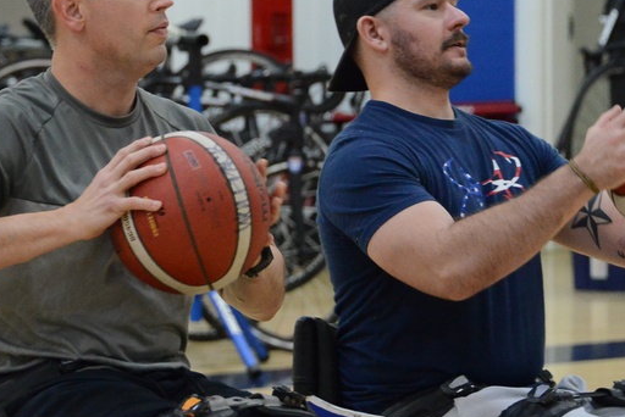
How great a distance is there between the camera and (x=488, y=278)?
4.99 metres

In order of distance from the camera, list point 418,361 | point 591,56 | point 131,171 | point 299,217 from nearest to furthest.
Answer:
point 131,171 < point 418,361 < point 299,217 < point 591,56

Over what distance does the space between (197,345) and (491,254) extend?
9.22m

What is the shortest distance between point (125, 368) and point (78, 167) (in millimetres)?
304

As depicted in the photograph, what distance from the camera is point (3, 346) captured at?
4.75 meters

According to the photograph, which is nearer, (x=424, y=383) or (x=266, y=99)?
(x=424, y=383)

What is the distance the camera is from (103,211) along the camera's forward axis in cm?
443

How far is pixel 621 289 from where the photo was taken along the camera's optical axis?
57.3 ft

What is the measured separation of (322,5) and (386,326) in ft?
53.3

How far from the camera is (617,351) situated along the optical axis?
525 inches

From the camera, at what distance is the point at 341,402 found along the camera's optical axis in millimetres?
5504

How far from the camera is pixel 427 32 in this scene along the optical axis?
5.57m

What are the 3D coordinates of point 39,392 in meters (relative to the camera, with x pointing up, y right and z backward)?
(-0.26, -0.38, -4.64)

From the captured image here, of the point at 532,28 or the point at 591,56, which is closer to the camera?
the point at 591,56

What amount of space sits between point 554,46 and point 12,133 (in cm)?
1730

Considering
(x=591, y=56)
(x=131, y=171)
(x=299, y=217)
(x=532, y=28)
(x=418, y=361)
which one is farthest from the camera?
(x=532, y=28)

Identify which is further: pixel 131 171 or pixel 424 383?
pixel 424 383

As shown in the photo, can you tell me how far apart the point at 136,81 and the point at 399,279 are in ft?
1.82

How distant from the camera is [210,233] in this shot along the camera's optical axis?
4.52 m

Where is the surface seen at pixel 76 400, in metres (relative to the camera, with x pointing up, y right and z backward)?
(-0.27, -0.33, -4.59)

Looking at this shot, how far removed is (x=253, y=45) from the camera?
2097cm

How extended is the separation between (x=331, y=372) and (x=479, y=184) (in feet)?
1.30

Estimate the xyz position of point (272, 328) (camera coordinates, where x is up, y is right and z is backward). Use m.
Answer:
(-0.51, -0.17, -13.90)
